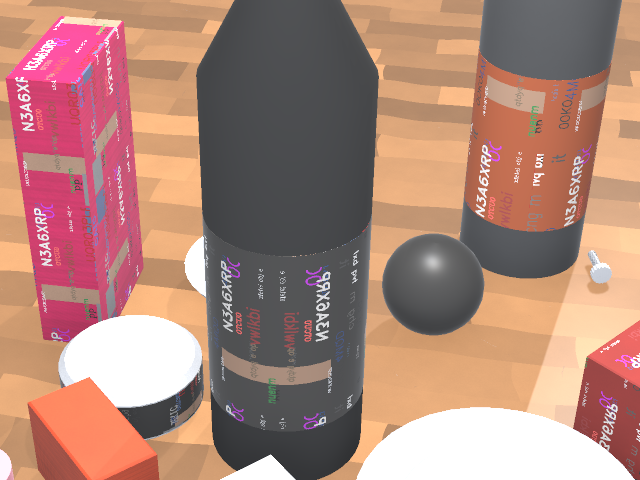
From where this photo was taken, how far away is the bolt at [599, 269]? It's roughly 31.8in from the lens.
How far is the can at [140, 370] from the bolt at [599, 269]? roughly 13.2in
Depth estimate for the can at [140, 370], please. Close to 26.4in.
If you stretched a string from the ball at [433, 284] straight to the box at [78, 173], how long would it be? Roughly 9.0in.
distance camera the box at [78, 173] Somewhere near 26.5in.
